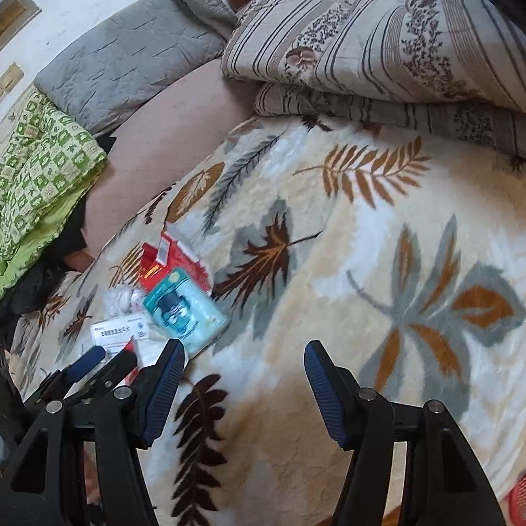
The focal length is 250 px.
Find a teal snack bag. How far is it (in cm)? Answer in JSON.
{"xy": [177, 304], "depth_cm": 22.4}
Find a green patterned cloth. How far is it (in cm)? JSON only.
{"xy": [51, 161], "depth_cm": 42.1}
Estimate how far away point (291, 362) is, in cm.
17.2
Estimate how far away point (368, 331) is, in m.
0.155
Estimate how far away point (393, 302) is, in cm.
15.5
